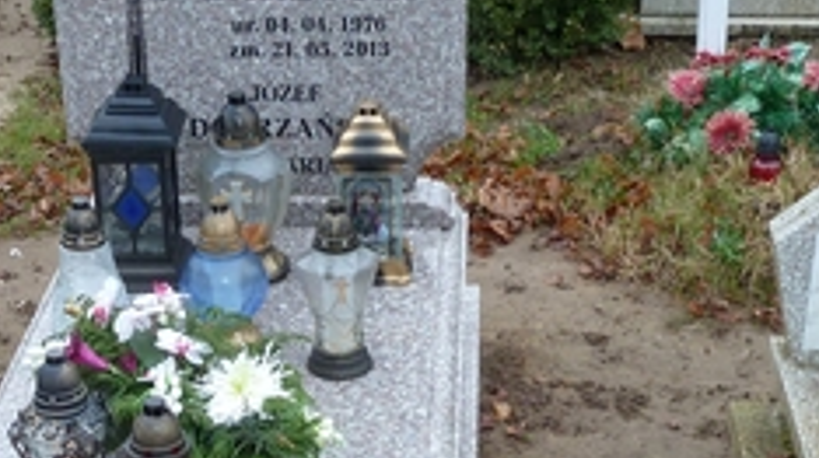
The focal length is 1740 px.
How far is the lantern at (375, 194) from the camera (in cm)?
313.3
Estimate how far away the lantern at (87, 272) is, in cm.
313.1
